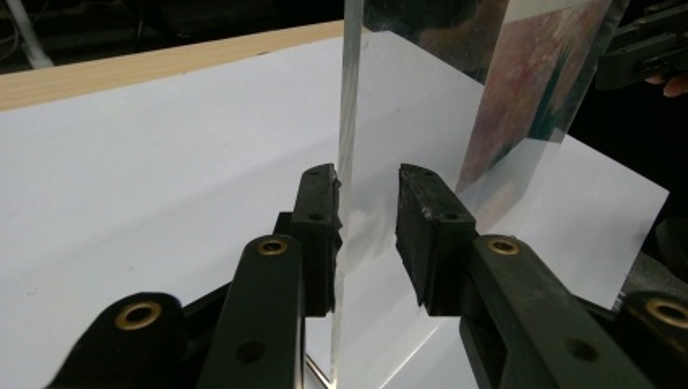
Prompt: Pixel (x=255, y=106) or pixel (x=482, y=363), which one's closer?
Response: Pixel (x=482, y=363)

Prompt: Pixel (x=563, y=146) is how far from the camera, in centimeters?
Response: 49.9 cm

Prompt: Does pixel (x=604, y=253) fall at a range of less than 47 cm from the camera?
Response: Yes

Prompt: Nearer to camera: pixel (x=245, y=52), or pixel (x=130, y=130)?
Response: Pixel (x=130, y=130)

